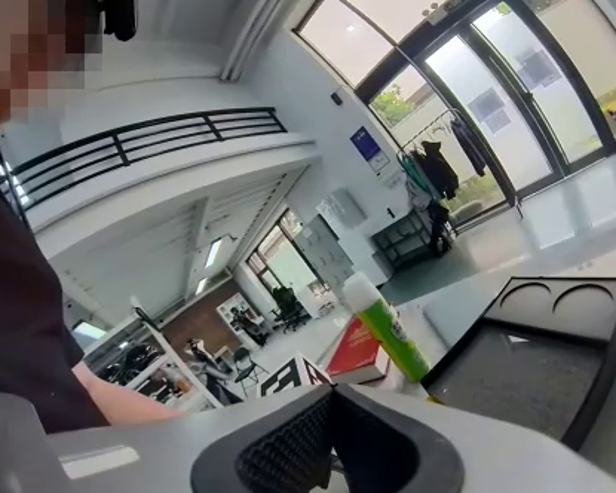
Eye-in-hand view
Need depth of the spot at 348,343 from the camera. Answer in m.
0.599
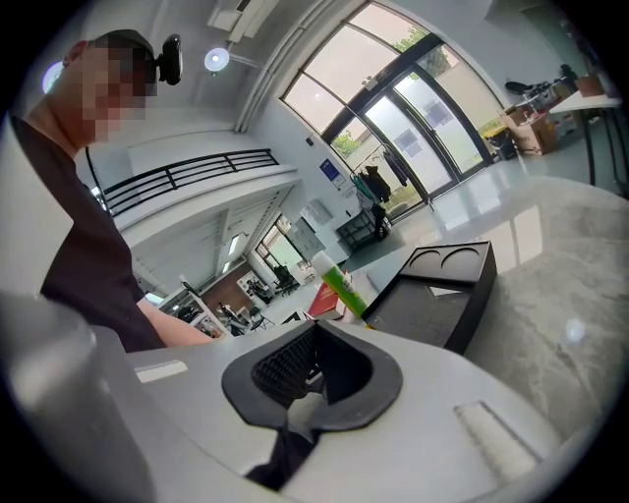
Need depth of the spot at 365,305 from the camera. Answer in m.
0.421
